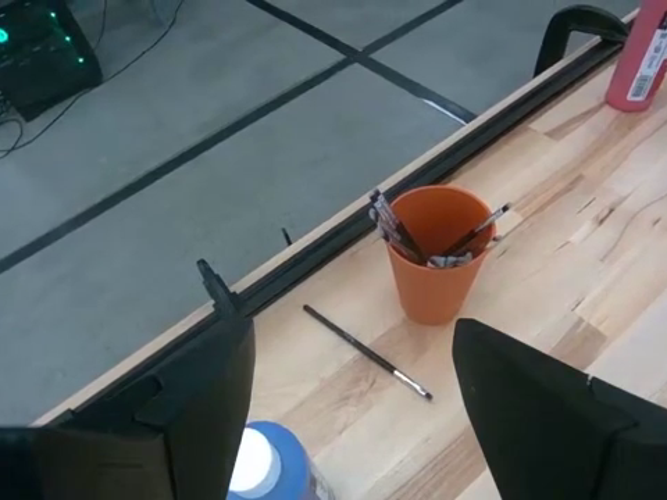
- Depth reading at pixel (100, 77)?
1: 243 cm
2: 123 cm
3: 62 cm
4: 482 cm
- 1: 243 cm
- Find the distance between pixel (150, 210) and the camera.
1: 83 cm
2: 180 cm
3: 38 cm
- 2: 180 cm
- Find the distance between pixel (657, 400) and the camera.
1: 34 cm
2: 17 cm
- 1: 34 cm
